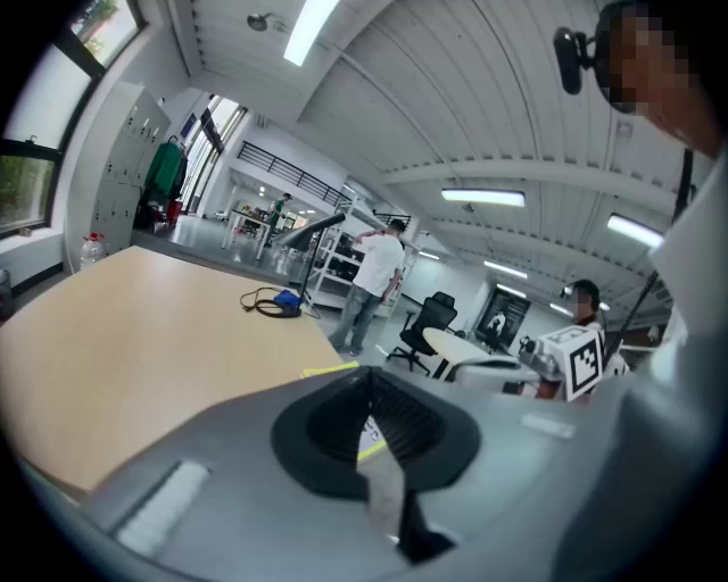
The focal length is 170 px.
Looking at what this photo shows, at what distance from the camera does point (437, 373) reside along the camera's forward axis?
59.21 inches

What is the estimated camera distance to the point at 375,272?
1.733 m

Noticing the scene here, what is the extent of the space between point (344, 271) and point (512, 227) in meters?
3.120

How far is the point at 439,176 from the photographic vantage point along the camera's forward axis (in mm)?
1989

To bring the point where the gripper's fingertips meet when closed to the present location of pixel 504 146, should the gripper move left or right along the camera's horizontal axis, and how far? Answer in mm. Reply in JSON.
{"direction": "right", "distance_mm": 1330}

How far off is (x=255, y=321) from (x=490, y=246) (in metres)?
4.556

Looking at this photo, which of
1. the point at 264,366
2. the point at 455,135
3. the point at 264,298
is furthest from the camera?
the point at 455,135

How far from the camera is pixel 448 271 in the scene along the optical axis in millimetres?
4679

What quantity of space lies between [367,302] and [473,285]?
376.2 cm

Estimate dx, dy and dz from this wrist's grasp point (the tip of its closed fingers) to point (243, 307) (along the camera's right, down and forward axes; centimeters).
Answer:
(-49.3, 4.2, 47.5)

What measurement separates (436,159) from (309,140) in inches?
74.11

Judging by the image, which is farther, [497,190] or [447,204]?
[447,204]

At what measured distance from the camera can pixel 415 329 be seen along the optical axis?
2.229m

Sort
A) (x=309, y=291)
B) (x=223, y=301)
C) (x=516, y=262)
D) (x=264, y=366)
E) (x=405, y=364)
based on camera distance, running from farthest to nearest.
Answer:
(x=516, y=262) > (x=309, y=291) > (x=405, y=364) > (x=223, y=301) > (x=264, y=366)

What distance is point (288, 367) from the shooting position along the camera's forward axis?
0.419 metres

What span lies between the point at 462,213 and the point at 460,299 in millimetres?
2418

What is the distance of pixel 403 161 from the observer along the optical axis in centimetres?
229.1

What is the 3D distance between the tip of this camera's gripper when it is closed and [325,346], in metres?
0.563

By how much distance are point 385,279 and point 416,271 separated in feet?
11.952

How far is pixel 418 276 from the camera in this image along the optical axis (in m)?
5.103

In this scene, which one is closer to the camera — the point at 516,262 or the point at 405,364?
the point at 405,364

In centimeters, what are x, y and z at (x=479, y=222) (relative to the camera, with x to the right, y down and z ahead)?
(216.5, -118.9, 290.1)

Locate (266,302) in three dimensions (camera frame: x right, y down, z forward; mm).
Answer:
(-453, 88, 703)

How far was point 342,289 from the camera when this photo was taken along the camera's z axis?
344.1 cm

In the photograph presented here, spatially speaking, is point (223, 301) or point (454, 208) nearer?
point (223, 301)

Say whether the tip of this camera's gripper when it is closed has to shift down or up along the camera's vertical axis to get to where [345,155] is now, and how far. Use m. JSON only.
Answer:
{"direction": "up", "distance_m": 2.178}

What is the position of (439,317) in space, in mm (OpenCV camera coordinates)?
(944, 455, 2144)
